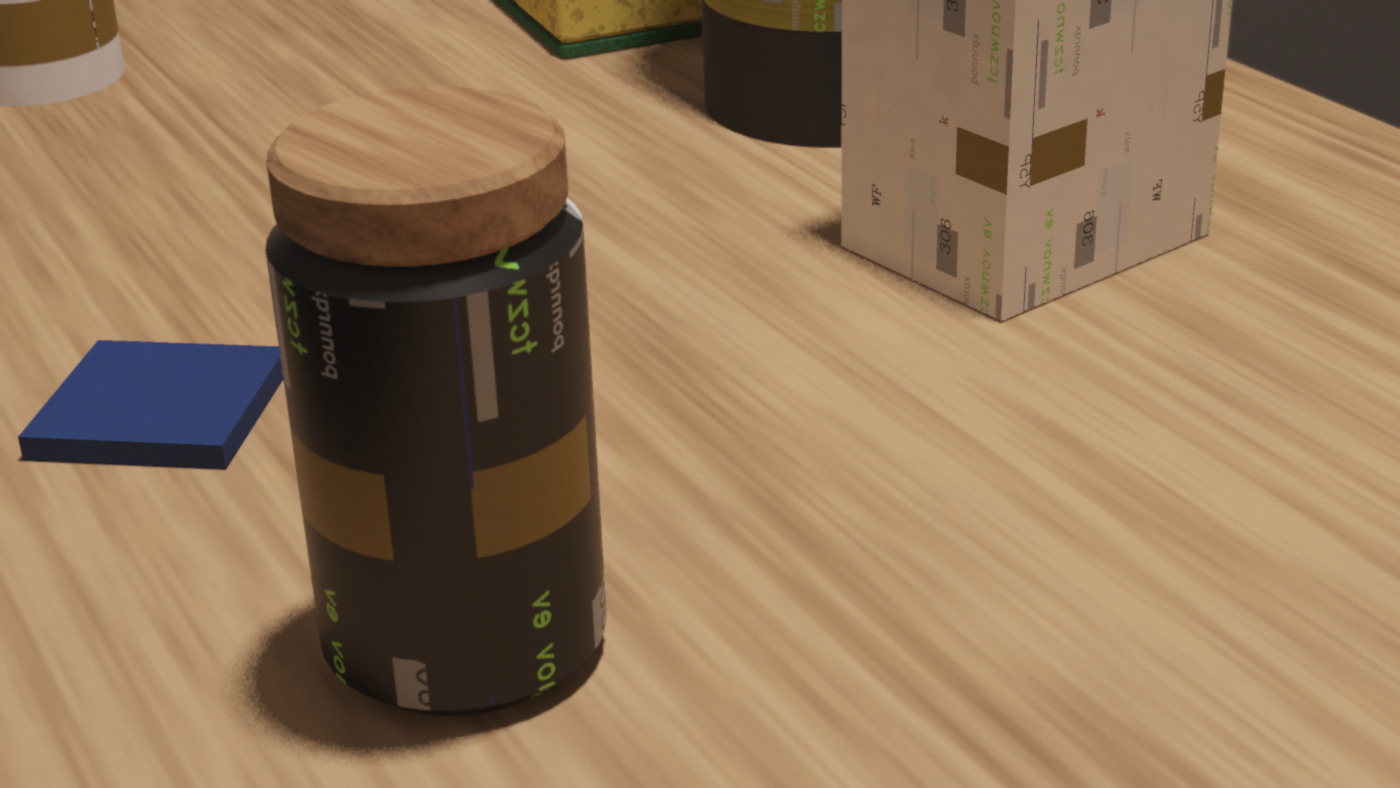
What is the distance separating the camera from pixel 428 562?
40.6cm

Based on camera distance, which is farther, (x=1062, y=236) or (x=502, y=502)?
(x=1062, y=236)

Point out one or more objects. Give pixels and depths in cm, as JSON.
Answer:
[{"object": "tile", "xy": [155, 405], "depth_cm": 53.7}]

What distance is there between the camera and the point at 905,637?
0.45 m

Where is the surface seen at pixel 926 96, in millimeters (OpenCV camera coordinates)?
(62, -81, 574)

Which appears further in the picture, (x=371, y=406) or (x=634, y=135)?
(x=634, y=135)

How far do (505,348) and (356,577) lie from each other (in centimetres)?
6.0

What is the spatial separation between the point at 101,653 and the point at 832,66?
32.7 centimetres

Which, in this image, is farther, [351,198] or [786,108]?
[786,108]

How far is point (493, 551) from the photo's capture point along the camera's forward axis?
0.41 m

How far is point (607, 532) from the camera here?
0.49 metres

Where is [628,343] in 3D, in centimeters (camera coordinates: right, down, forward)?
(-2.0, -1.4, 57.5)

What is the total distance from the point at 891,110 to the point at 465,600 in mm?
235

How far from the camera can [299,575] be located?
18.84 inches

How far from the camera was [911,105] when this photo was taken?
0.58 m

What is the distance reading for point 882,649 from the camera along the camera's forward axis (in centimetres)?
44.7

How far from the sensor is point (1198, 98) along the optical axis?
0.60 metres

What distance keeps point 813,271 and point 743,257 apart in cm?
2.3
